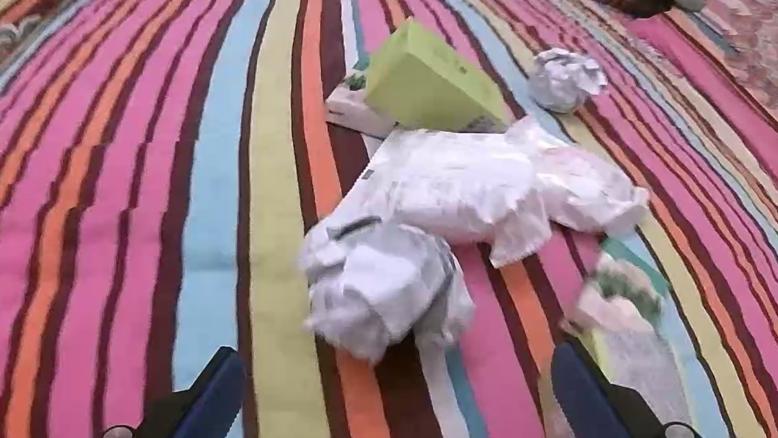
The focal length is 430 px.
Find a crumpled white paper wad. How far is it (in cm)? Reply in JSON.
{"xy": [384, 282], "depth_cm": 14.5}
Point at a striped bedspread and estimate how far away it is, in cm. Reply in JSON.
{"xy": [119, 178], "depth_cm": 22.6}
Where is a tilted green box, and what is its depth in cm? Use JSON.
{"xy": [433, 82], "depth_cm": 24.3}
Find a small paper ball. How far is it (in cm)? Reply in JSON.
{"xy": [564, 78], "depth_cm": 33.6}
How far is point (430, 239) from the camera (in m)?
0.16
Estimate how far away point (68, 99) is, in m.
0.27
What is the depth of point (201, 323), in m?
0.18
